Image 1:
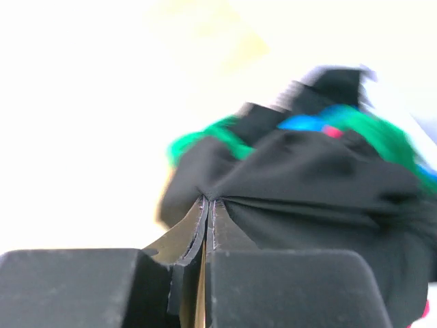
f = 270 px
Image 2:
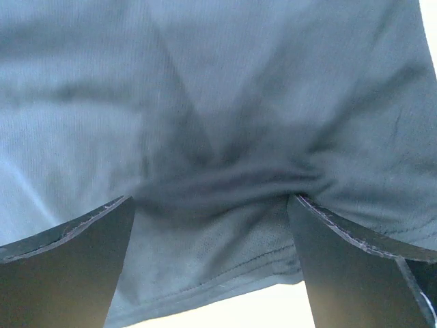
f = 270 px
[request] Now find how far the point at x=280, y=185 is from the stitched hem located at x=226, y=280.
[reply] 0.079 metres
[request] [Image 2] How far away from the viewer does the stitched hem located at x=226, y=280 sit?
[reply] 0.181 metres
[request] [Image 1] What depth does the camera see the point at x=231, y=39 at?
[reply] 0.516 metres
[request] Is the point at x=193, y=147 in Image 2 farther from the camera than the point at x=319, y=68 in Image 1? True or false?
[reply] false
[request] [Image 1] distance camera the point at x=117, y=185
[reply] 0.503 metres
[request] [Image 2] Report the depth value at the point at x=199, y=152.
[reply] 0.148 metres
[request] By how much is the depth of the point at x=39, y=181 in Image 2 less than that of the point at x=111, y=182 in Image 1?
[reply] 0.336 metres
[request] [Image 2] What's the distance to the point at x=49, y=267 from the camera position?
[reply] 0.076 metres
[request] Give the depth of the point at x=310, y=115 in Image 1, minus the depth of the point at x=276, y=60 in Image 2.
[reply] 0.273 metres
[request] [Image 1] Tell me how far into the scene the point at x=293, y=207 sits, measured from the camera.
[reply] 0.165 metres
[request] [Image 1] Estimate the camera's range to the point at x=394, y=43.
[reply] 0.329 metres
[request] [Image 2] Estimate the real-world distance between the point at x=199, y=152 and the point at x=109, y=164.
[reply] 0.055 metres
